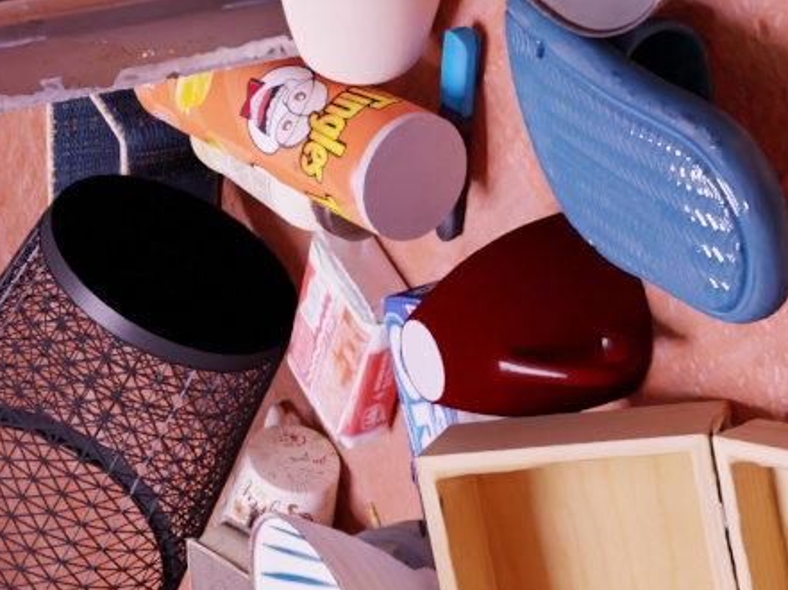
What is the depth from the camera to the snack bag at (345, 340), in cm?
92.1
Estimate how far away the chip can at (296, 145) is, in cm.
83.1
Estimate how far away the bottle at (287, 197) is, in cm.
91.2
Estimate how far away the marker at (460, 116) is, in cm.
79.1
